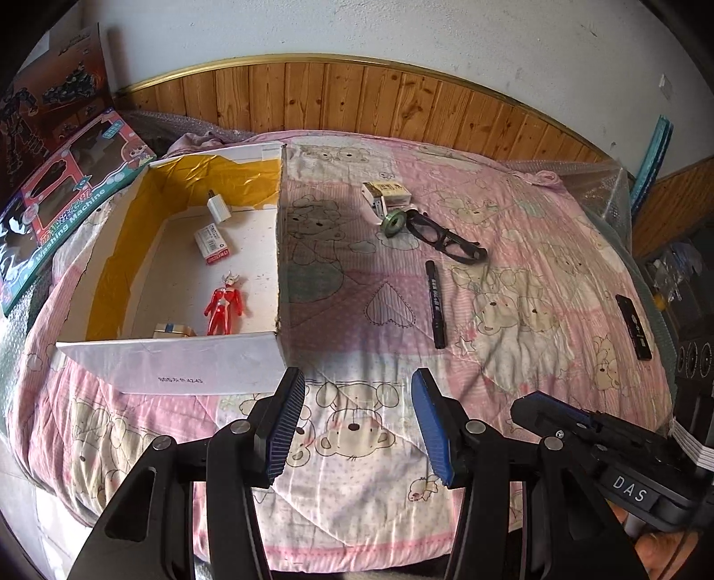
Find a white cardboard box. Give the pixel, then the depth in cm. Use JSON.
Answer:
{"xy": [178, 367], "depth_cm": 18.7}

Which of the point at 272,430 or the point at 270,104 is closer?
the point at 272,430

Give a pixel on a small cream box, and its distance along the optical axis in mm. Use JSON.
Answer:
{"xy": [387, 192], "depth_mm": 463}

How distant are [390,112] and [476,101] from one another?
0.238 meters

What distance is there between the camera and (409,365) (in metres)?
0.301

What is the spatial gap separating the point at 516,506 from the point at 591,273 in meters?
0.552

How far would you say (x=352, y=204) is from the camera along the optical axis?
0.468 metres

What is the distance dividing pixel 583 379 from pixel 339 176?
578 mm

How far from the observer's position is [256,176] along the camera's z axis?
0.381 m

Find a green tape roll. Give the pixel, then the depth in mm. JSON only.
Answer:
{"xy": [393, 222], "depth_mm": 418}

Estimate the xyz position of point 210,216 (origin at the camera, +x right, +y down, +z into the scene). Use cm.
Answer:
(-24.5, -12.6, 40.4)

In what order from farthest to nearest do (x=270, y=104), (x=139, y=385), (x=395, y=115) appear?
(x=395, y=115) > (x=270, y=104) > (x=139, y=385)

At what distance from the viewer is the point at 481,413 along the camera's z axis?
0.269 meters

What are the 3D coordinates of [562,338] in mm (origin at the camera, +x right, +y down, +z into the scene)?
(331, 73, 347)

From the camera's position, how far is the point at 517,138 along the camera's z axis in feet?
2.051

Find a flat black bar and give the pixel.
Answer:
(633, 326)

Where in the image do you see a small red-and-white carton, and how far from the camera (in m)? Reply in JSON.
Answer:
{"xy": [213, 239], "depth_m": 0.360}

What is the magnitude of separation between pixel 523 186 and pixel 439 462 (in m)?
0.847

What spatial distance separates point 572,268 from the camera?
0.468m

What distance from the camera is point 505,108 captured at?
55.5 centimetres

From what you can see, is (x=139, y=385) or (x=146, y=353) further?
(x=139, y=385)

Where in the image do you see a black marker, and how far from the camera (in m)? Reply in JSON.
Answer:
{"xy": [435, 304], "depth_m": 0.345}

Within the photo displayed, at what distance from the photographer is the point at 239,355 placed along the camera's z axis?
0.184 meters
